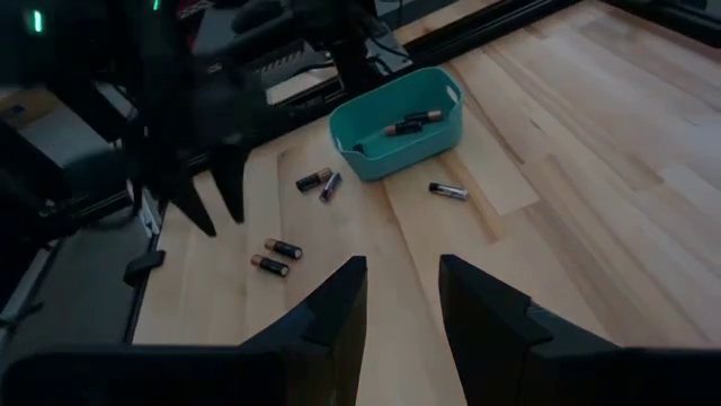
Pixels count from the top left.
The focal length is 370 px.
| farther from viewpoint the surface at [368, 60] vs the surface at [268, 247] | the surface at [368, 60] |
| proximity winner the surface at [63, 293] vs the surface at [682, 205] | the surface at [682, 205] |
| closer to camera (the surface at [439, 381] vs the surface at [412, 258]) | the surface at [439, 381] |
